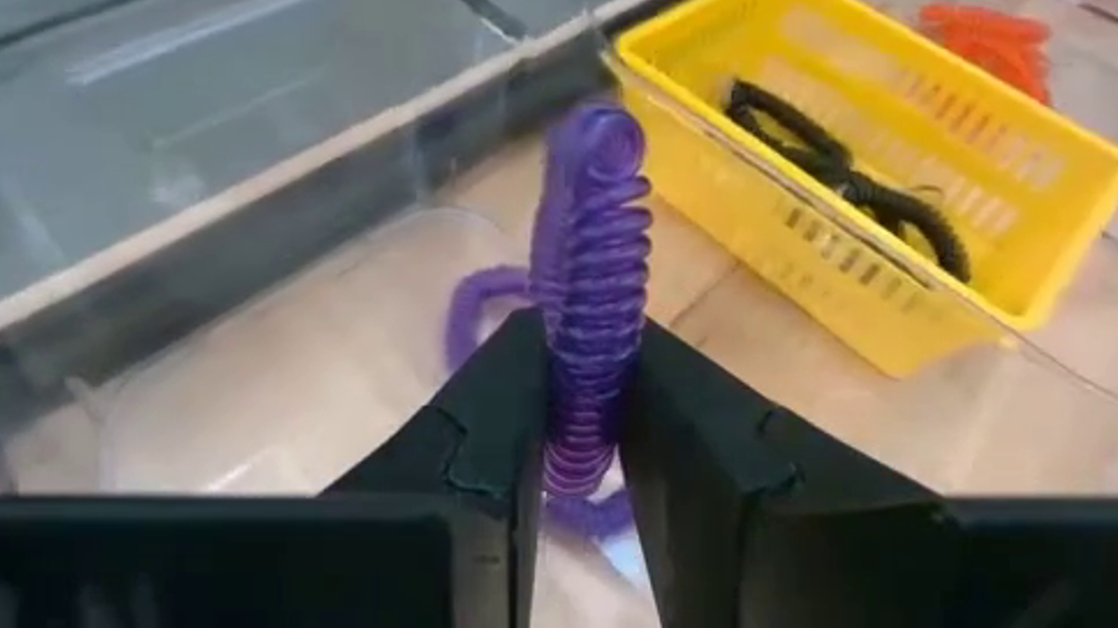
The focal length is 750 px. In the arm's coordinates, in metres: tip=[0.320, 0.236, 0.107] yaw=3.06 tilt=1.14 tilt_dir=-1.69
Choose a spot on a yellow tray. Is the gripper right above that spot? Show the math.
Yellow tray: at (950, 137)
Spot straight below the gripper: (583, 349)
Offset right in the image: about 0.167 m
Offset up in the image: about 0.167 m
Image right, in the arm's axes = (cos(yaw), sin(yaw)) = (cos(3.06), sin(3.06)) = (-0.997, 0.082)
Image up, in the arm's axes = (-sin(yaw), cos(yaw)) = (-0.082, -0.997)
Move = offset right * image right + offset up * image up = 0.167 * (-0.997, 0.082) + 0.167 * (-0.082, -0.997) = (-0.180, -0.153) m
Target = tip + move = (0.320, 0.236) + (-0.180, -0.153) = (0.140, 0.083) m
Length of the move = sqrt((-0.180)^2 + (-0.153)^2) = 0.236 m
Lined up (within 0.02 m)? 0.236 >= 0.02, so no
